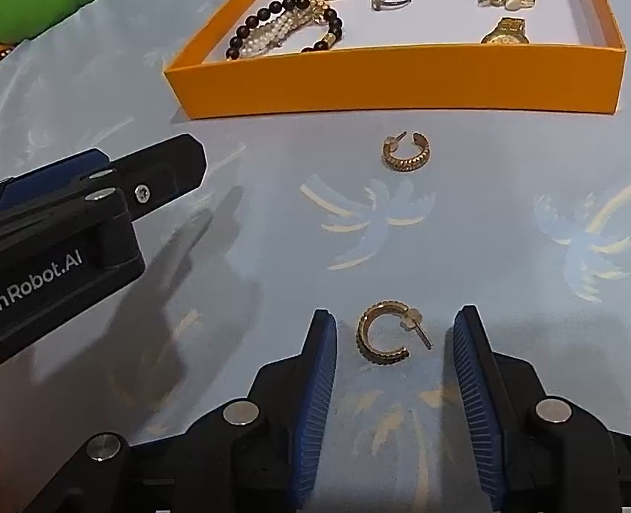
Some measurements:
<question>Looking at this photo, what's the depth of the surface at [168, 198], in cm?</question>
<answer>14.1 centimetres</answer>
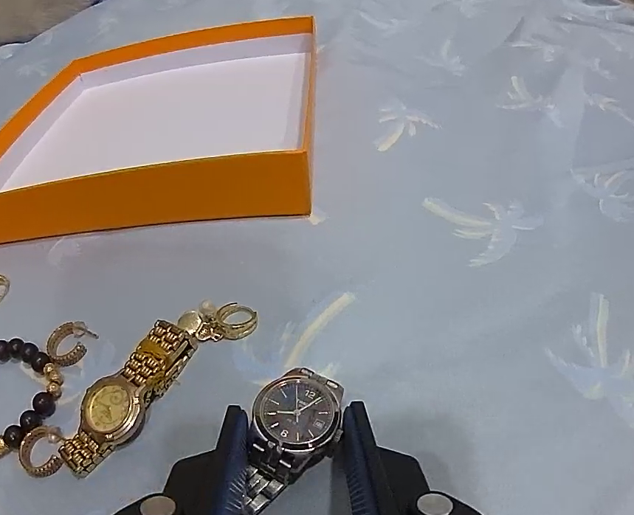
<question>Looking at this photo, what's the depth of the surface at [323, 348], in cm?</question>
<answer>14.6 centimetres</answer>
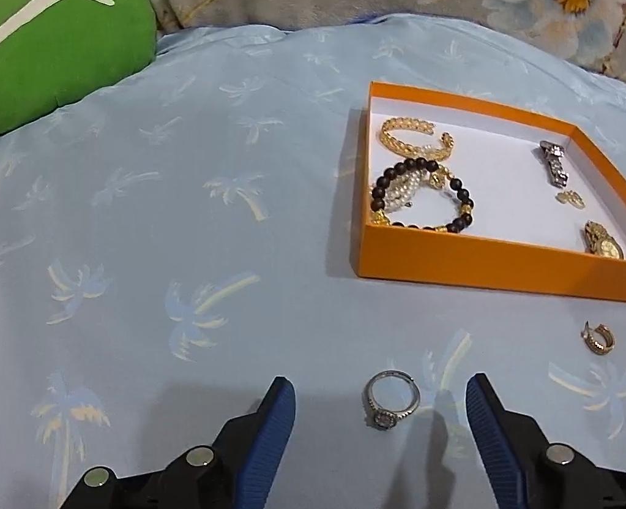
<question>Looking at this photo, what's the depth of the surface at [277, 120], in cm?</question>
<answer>30.2 centimetres</answer>
